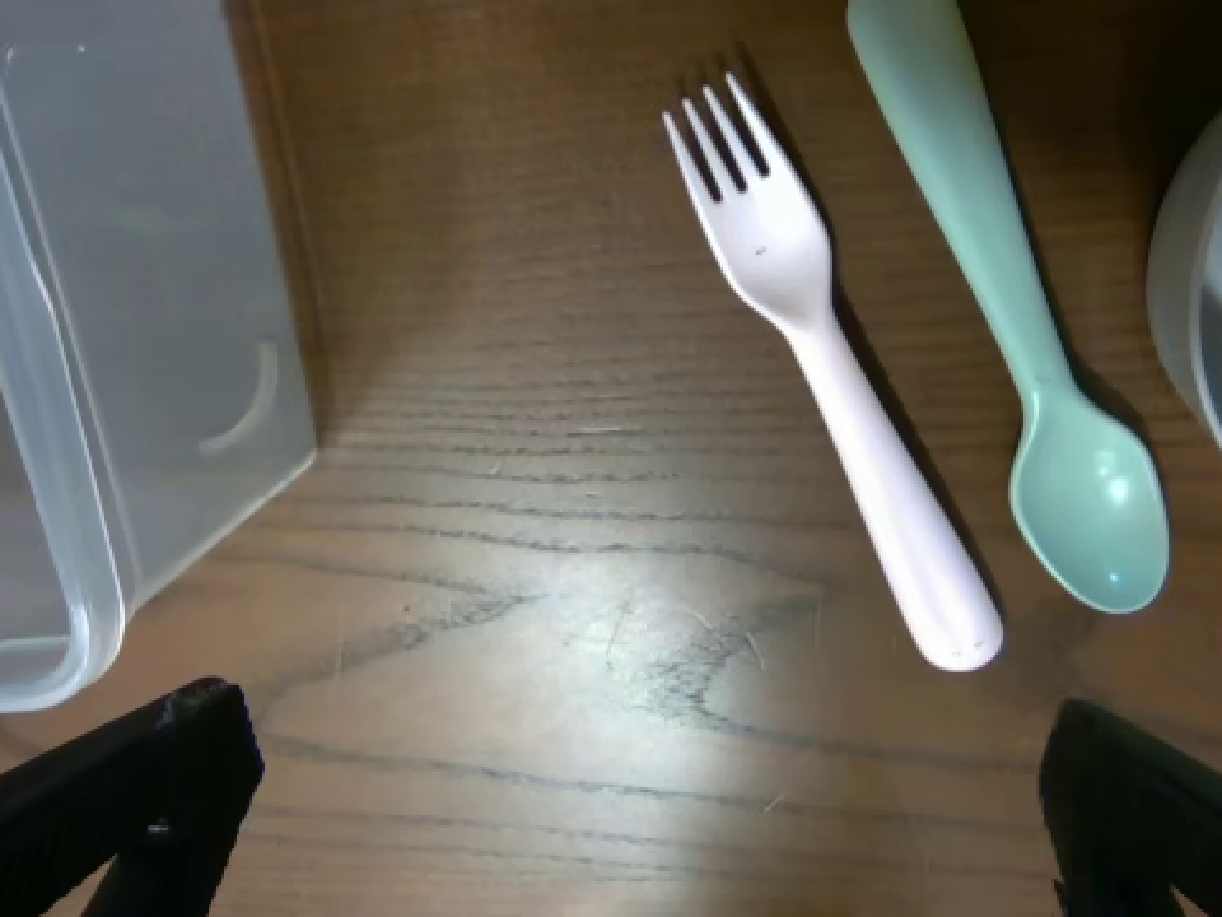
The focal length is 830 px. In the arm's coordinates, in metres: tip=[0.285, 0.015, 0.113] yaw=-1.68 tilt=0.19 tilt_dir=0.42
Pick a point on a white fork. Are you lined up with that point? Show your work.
White fork: pixel (759, 220)
Spot straight below the gripper: (685, 460)
Gap right in the picture ~ 0.016 m
Gap up in the picture ~ 0.060 m
Picture right, in the arm's axes = (cos(yaw), sin(yaw)) = (cos(-1.68), sin(-1.68)) = (-0.109, -0.994)
Picture up, in the arm's axes = (-sin(yaw), cos(yaw)) = (0.994, -0.109)
Move = gap right * picture right + gap up * picture up = 0.016 * (-0.109, -0.994) + 0.060 * (0.994, -0.109) = (0.058, -0.022) m
Goal = tip + move = (0.285, 0.015) + (0.058, -0.022) = (0.343, -0.007) m
Distance to move = sqrt(0.058**2 + (-0.022)**2) = 0.062 m
Lined up (within 0.02 m)? 0.062 >= 0.02, so no
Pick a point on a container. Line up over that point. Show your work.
Container: pixel (70, 408)
Spot straight below the gripper: (685, 460)
Gap right in the picture ~ -0.096 m
Gap up in the picture ~ 0.031 m
Picture right, in the arm's axes = (cos(yaw), sin(yaw)) = (cos(-1.68), sin(-1.68)) = (-0.109, -0.994)
Picture up, in the arm's axes = (-sin(yaw), cos(yaw)) = (0.994, -0.109)
Move = gap right * picture right + gap up * picture up = -0.096 * (-0.109, -0.994) + 0.031 * (0.994, -0.109) = (0.041, 0.092) m
Goal = tip + move = (0.285, 0.015) + (0.041, 0.092) = (0.326, 0.107) m
Distance to move = sqrt(0.041**2 + 0.092**2) = 0.101 m
Lined up before the move (within 0.02 m)? 0.101 >= 0.02, so no
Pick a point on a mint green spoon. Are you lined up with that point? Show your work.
Mint green spoon: pixel (1088, 500)
Spot straight below the gripper: (685, 460)
Gap right in the picture ~ 0.097 m
Gap up in the picture ~ -0.003 m
Picture right, in the arm's axes = (cos(yaw), sin(yaw)) = (cos(-1.68), sin(-1.68)) = (-0.109, -0.994)
Picture up, in the arm's axes = (-sin(yaw), cos(yaw)) = (0.994, -0.109)
Move = gap right * picture right + gap up * picture up = 0.097 * (-0.109, -0.994) + (-0.003) * (0.994, -0.109) = (-0.014, -0.096) m
Goal = tip + move = (0.285, 0.015) + (-0.014, -0.096) = (0.271, -0.081) m
Distance to move = sqrt((-0.014)**2 + (-0.096)**2) = 0.097 m
Lined up (within 0.02 m)? 0.097 >= 0.02, so no
